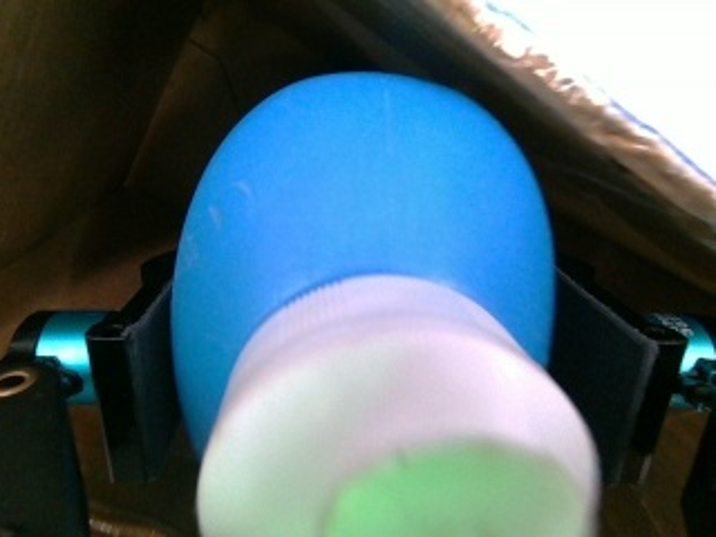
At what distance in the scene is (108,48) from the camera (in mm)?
115

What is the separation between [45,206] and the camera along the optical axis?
0.402ft

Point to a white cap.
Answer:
(392, 428)

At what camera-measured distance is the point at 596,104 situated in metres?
0.058

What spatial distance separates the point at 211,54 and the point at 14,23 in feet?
0.456

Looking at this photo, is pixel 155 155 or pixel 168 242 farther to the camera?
pixel 155 155

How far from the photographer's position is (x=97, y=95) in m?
0.123

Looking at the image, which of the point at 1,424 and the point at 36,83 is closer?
the point at 1,424

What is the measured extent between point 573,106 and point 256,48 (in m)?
0.173

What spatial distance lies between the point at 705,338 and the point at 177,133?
0.646ft

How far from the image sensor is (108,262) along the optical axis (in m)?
0.146

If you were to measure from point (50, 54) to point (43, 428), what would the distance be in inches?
2.75

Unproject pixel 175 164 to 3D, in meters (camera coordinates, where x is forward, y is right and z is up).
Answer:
(0.211, -0.082, 0.047)

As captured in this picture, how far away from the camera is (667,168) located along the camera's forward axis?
0.203ft

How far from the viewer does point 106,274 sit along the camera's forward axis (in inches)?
5.51

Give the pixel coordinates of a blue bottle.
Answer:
[370, 224]

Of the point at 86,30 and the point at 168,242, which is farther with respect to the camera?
the point at 168,242

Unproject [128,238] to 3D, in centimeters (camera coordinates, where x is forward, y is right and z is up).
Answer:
(16.7, -8.2, 1.1)

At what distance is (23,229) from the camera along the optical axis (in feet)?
0.370
